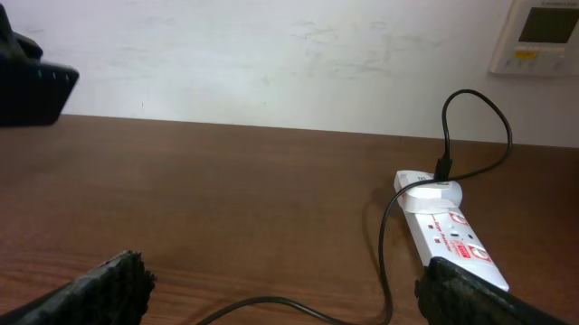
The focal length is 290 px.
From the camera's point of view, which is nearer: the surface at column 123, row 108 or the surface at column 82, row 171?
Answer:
surface at column 82, row 171
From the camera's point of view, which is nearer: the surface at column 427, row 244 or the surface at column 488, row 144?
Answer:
surface at column 427, row 244
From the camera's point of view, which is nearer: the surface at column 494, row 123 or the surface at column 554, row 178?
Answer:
surface at column 554, row 178
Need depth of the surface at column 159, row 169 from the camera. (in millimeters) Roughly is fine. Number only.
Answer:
466
